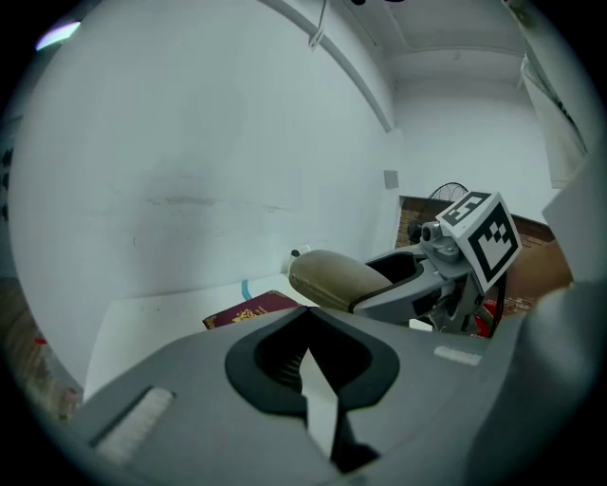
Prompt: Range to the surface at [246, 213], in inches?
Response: The camera is 18.1 inches from the surface at [246, 213].

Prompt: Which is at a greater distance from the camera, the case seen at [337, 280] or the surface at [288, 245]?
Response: The surface at [288, 245].

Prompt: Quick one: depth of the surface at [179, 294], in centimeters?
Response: It's roughly 33.3 centimeters from the lens.

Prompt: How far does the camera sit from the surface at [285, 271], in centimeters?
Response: The depth is 63.8 centimeters.

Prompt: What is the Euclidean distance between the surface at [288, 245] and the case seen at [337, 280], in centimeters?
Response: ~49.6 centimeters

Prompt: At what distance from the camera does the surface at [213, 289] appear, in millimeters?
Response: 410 millimeters, roughly.

